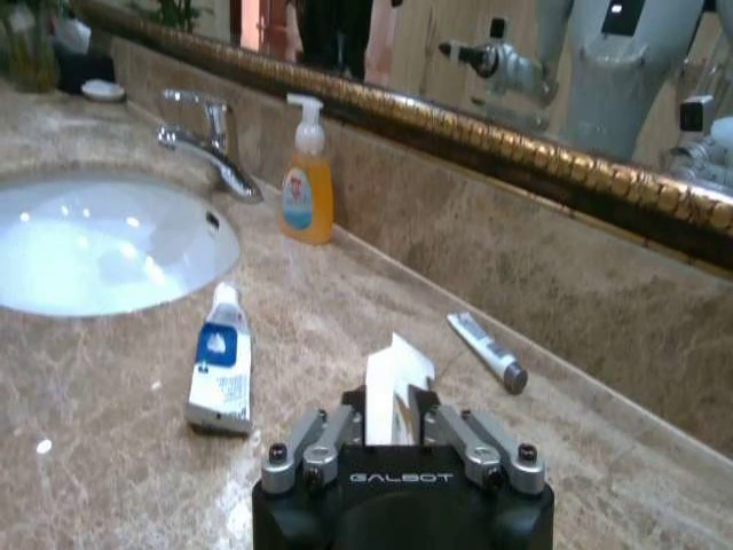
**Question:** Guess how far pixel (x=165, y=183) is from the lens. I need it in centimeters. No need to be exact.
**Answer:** I'd say 71cm.

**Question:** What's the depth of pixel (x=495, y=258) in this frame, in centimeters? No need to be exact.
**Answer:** It's 48cm away.

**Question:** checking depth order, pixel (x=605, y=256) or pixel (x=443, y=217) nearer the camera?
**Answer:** Pixel (x=605, y=256) sits closer.

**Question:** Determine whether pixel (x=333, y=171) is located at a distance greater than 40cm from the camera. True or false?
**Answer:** true

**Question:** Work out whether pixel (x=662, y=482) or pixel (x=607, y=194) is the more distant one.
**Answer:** pixel (x=607, y=194)

